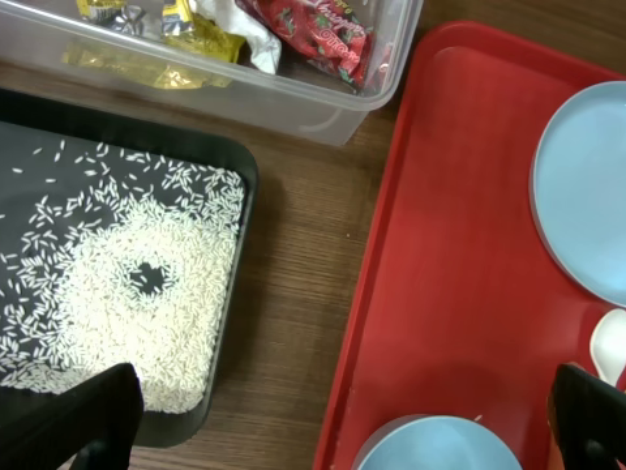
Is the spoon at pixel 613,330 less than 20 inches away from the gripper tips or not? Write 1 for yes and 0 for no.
1

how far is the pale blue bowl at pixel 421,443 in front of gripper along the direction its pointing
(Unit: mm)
The pale blue bowl at pixel 421,443 is 130 millimeters ahead.

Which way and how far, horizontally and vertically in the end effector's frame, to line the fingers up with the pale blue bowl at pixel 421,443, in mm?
Aligning the claw with the pale blue bowl at pixel 421,443 in gripper coordinates takes 52 millimeters right and 186 millimeters down.

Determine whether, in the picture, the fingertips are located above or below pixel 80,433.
The fingertips appear above pixel 80,433 in the picture.

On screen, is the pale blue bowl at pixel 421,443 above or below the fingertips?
The pale blue bowl at pixel 421,443 appears below the fingertips in the picture.

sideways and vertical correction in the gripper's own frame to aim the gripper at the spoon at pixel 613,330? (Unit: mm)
The alignment correction needed for the spoon at pixel 613,330 in gripper coordinates is 205 millimeters right and 136 millimeters down.

